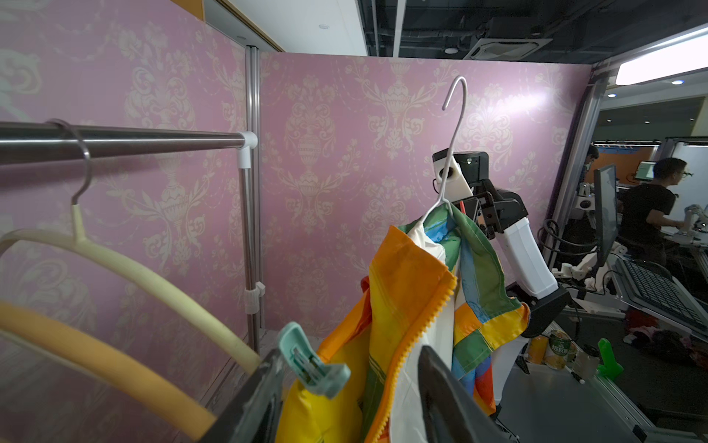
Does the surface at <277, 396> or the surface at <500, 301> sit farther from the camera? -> the surface at <500, 301>
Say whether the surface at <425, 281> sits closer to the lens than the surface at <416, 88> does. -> yes
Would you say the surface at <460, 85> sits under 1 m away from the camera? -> yes
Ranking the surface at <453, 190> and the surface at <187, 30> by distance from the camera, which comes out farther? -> the surface at <187, 30>
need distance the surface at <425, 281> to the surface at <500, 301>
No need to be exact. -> 0.23 m
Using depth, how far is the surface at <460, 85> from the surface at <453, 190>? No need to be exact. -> 0.50 m
